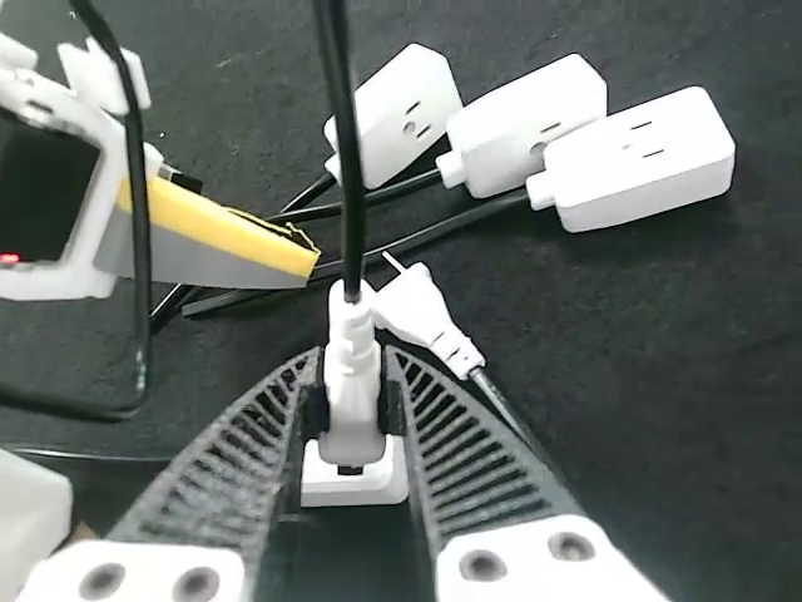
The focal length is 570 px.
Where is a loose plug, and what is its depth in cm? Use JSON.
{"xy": [419, 315], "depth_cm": 17.3}
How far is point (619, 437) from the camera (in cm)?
14.8
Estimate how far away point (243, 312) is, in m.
0.211
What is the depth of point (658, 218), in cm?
17.5
